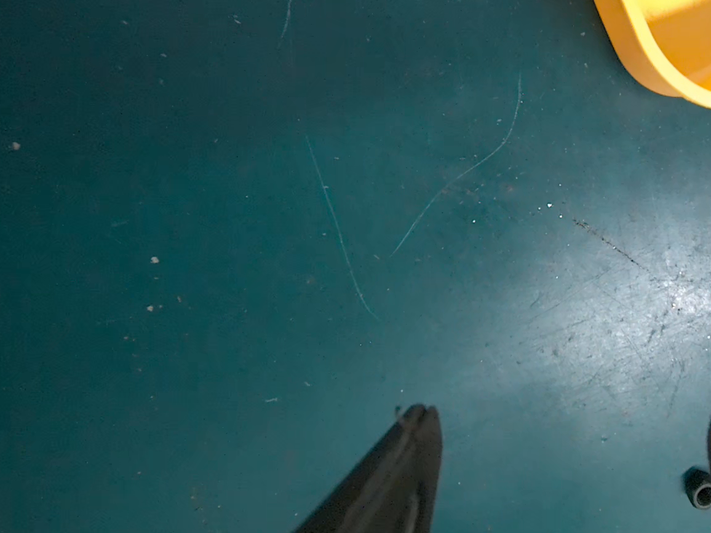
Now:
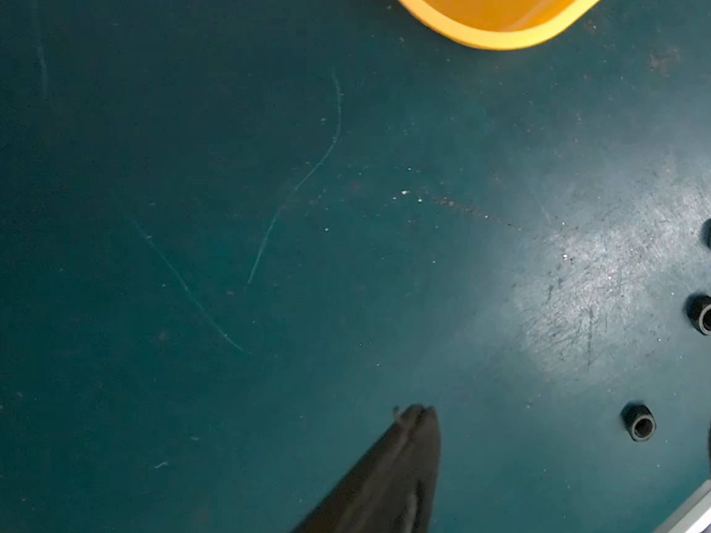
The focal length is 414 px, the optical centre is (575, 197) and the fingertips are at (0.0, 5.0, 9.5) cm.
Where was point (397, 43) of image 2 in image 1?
[580, 67]
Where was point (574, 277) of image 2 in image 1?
[676, 327]
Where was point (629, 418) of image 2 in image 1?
[692, 482]
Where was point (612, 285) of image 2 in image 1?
[709, 345]
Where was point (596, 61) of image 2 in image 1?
out of view
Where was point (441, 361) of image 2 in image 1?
[536, 374]
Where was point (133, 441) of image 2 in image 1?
[257, 370]
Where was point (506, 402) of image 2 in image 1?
[583, 431]
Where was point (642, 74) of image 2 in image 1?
out of view
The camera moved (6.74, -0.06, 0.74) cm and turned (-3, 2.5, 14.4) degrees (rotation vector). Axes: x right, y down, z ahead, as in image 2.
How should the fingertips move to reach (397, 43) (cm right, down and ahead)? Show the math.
In image 1: (580, 67)
Lens distortion: small
Without the rotation = (580, 67) rotated by (3, -2.5, -14.4) degrees = (526, 48)
Shift in x = 526 − 397 = 129 px
Pixels from centre = 526 − 575 = -49 px
Depth = (focal length × move right − pixels from centre × move ahead) / shift = (414 × 6.74 − (-49) × 0.74) / 129 = (2790.36 − (-36.26)) / 129 = 2826.62 / 129 = 21.9 cm
Right of the camera ≈ -9.4 cm
Down from the camera ≈ -7.6 cm
Offset = (right, down, depth) − fingertips = (-9.4, -7.6, 21.9) − (0.0, 5.0, 9.5) = (-9.4, -12.6, 12.4) cm
Between the fingers? no
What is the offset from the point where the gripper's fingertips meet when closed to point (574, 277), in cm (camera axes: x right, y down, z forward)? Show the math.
In image 1: (676, 327)
Lens distortion: small
Without the rotation = (676, 327) rotated by (3, -2.5, -14.4) degrees = (682, 276)
Shift in x = 682 − 574 = 108 px
Pixels from centre = 682 − 575 = 107 px
Depth = (focal length × move right − pixels from centre × move ahead) / shift = (414 × 6.74 − 107 × 0.74) / 108 = (2790.36 − 79.18) / 108 = 2711.18 / 108 = 25.1 cm
Right of the camera ≈ -0.1 cm
Down from the camera ≈ 4.5 cm
Offset = (right, down, depth) − fingertips = (-0.1, 4.5, 25.1) − (0.0, 5.0, 9.5) = (-0.1, -0.5, 15.6) cm
Between the fingers? no
